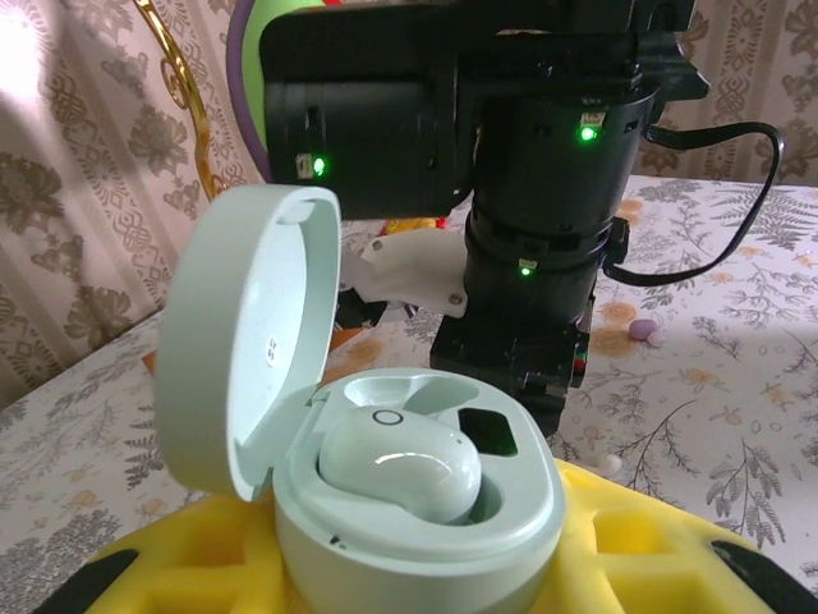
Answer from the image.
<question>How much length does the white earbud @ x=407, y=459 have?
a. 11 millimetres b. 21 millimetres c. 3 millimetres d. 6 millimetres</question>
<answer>b. 21 millimetres</answer>
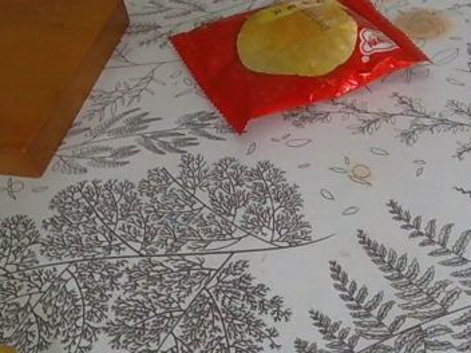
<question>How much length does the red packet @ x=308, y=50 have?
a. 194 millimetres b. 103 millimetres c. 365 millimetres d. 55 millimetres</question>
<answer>b. 103 millimetres</answer>
